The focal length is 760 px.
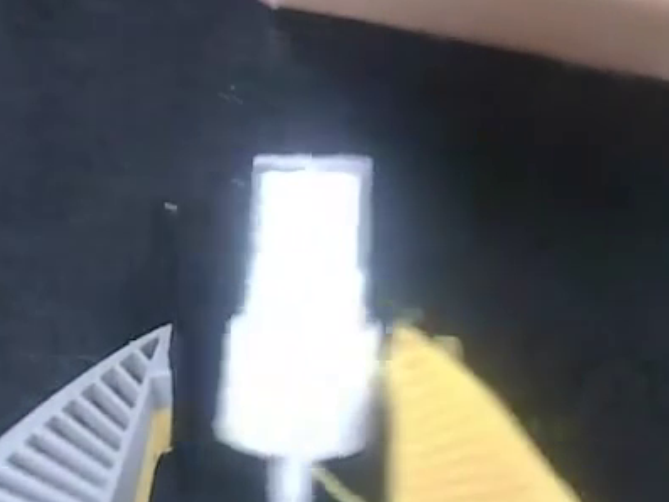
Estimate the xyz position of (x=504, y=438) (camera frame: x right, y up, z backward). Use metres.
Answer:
(0.022, -0.025, -0.105)

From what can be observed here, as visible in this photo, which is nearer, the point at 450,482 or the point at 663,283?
the point at 450,482

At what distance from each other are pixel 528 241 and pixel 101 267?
0.238ft

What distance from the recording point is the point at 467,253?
135mm

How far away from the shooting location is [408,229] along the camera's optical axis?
5.21 inches

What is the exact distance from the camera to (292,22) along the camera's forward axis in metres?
0.12

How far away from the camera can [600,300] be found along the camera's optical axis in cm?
14.1

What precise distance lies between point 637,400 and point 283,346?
0.235ft

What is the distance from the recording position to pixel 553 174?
137 mm

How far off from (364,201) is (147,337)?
1.67 inches

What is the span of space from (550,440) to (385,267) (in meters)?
0.04

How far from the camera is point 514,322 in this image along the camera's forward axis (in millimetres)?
139

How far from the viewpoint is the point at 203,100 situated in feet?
0.40

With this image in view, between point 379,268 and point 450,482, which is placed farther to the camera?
point 379,268

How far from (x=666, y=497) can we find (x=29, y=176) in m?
0.13

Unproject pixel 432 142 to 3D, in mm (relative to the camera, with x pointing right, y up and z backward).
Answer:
(16, 18, -132)

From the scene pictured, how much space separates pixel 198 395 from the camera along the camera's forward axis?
125mm

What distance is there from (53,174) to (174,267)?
0.02m

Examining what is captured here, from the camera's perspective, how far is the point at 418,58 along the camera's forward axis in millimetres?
130

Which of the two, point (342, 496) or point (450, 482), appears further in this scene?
point (342, 496)

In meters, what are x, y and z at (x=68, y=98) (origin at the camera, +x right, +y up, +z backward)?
(-0.042, 0.024, -0.117)
